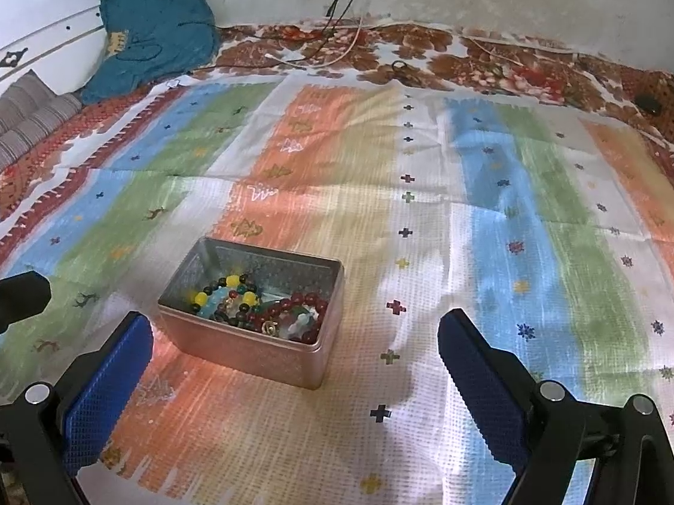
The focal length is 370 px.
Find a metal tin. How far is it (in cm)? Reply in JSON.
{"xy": [287, 362], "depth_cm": 26.5}
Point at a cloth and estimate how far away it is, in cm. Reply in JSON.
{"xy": [160, 30], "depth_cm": 97.3}
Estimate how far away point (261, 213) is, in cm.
46.9
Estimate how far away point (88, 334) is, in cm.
32.1
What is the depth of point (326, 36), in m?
0.994
